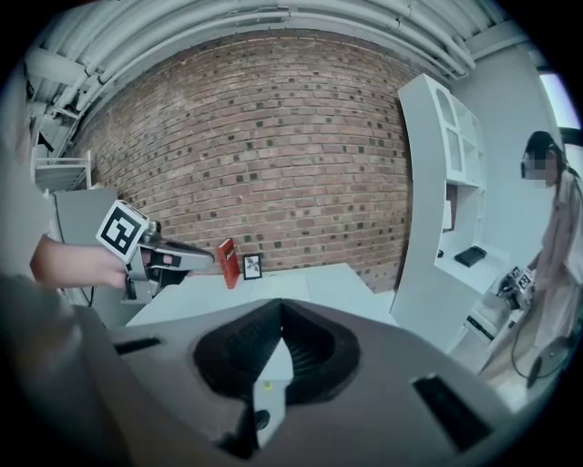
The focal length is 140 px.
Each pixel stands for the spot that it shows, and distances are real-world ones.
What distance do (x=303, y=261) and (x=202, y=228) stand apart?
667 millimetres

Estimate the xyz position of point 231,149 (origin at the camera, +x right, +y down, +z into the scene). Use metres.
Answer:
(-0.303, -0.461, 0.662)

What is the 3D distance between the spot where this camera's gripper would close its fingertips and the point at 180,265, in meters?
0.177

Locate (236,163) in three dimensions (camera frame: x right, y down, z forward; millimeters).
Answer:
(-278, -380, 688)

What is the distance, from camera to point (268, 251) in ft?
2.743

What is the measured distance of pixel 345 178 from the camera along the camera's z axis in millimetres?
737

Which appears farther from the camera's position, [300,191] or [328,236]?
[328,236]

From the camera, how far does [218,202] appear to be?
2.432 feet

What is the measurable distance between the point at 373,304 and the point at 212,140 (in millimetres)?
1139

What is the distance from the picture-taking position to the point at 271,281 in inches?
29.63

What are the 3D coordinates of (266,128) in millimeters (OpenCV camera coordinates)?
(-112, -570, 642)

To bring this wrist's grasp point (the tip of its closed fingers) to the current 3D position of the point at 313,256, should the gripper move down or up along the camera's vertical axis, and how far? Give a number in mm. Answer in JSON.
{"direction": "down", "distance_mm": 99}

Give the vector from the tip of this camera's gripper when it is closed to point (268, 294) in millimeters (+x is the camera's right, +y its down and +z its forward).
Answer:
(-85, 250, 539)

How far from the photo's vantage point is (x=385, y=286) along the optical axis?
974 millimetres

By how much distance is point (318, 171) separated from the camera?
0.723 m

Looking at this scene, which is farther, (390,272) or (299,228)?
(390,272)

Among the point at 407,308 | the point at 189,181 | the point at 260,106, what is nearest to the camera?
the point at 260,106

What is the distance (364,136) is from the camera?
2.199ft

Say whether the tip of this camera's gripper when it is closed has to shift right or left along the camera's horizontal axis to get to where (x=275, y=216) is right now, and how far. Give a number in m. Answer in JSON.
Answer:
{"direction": "left", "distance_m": 0.059}

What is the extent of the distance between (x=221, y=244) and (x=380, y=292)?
126.3 centimetres

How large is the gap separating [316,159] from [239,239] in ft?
2.119

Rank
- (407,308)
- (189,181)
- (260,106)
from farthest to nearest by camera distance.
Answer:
(407,308)
(189,181)
(260,106)

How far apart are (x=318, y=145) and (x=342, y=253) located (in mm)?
670

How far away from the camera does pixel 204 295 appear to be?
0.663 m

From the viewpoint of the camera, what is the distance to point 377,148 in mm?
691

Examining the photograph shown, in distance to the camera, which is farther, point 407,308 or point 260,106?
point 407,308

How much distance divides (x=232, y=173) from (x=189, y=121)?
0.451m
